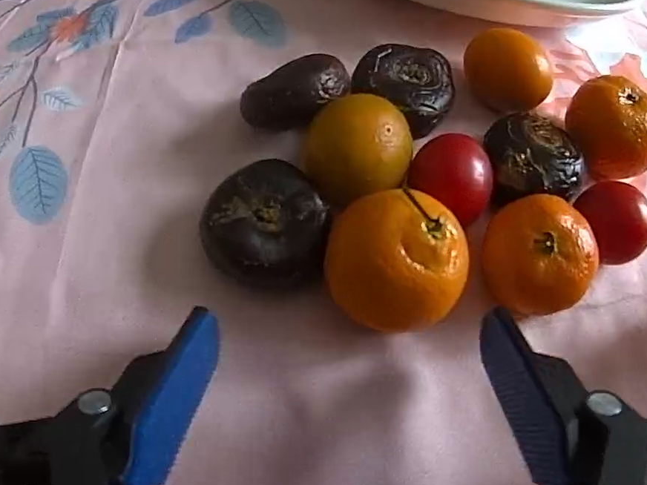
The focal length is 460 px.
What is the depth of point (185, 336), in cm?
9.7
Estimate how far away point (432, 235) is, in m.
0.114
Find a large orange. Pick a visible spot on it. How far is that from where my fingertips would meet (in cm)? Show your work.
Where the fingertips would meet: at (347, 312), depth ~ 13.1 cm
Large orange: at (395, 257), depth ~ 11.1 cm
Forward = object depth - fingertip depth = 11.1 - 13.1 = -2.0 cm
Right of the fingertips ~ 1.2 cm
Down from the fingertips ~ -1.9 cm
Straight-line distance = sqrt(forward**2 + right**2 + down**2) = sqrt((-2.0)**2 + 1.2**2 + (-1.9)**2) = 3.0 cm
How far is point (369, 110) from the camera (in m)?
0.142
